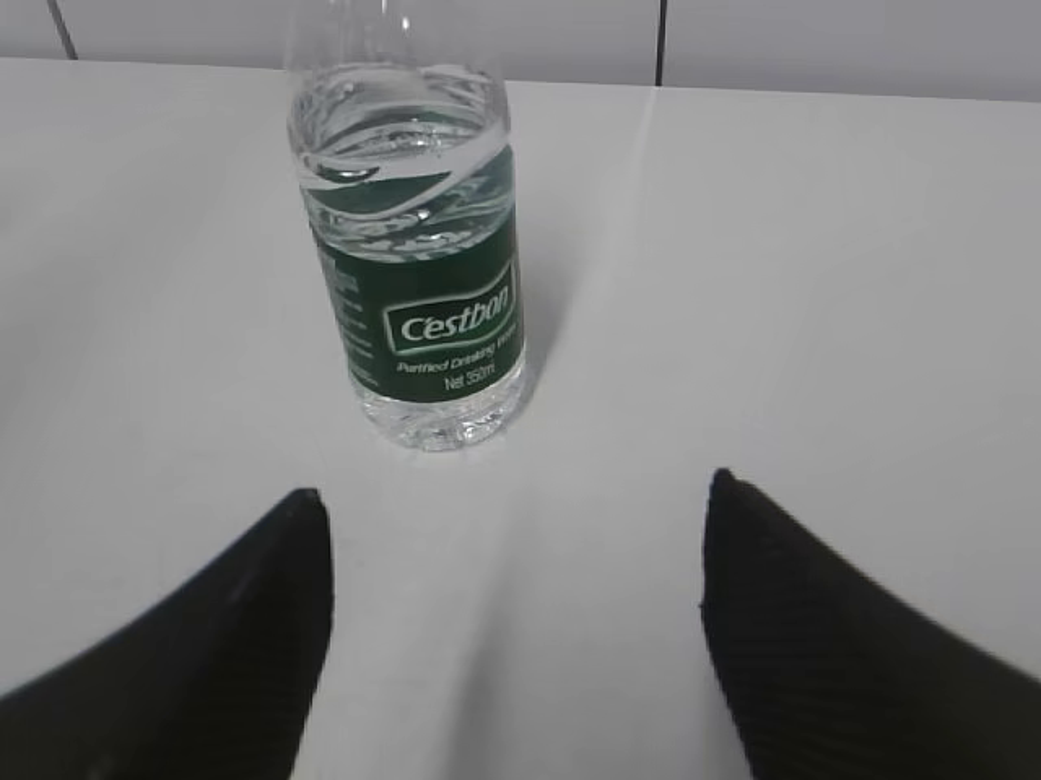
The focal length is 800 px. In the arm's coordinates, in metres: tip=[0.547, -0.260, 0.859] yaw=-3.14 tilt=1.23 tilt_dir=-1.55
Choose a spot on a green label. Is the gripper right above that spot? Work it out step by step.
Green label: pixel (431, 329)
Going straight down, the gripper lands at: (527, 771)
Error right in the image ≈ -0.024 m
Error up in the image ≈ 0.102 m
Image right, in the arm's axes = (cos(yaw), sin(yaw)) = (cos(-3.14), sin(-3.14)) = (-1.000, -0.002)
Image up, in the arm's axes = (-sin(yaw), cos(yaw)) = (0.002, -1.000)
Move = error right × image right + error up × image up = -0.024 × (-1.000, -0.002) + 0.102 × (0.002, -1.000) = (0.024, -0.102) m
New position = tip + move = (0.547, -0.260) + (0.024, -0.102) = (0.571, -0.362) m
Distance to move = √(0.024² + (-0.102)²) = 0.105 m
Lined up (within 0.02 m)? 0.105 ≥ 0.02, so no
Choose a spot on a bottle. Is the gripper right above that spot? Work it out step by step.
Bottle: pixel (399, 114)
Going straight down, the gripper lands at: (527, 771)
Error right in the image ≈ -0.028 m
Error up in the image ≈ 0.119 m
Image right, in the arm's axes = (cos(yaw), sin(yaw)) = (cos(-3.14), sin(-3.14)) = (-1.000, -0.002)
Image up, in the arm's axes = (-sin(yaw), cos(yaw)) = (0.002, -1.000)
Move = error right × image right + error up × image up = -0.028 × (-1.000, -0.002) + 0.119 × (0.002, -1.000) = (0.028, -0.119) m
New position = tip + move = (0.547, -0.260) + (0.028, -0.119) = (0.575, -0.379) m
Distance to move = √(0.028² + (-0.119)²) = 0.122 m
Lined up (within 0.02 m)? 0.122 ≥ 0.02, so no
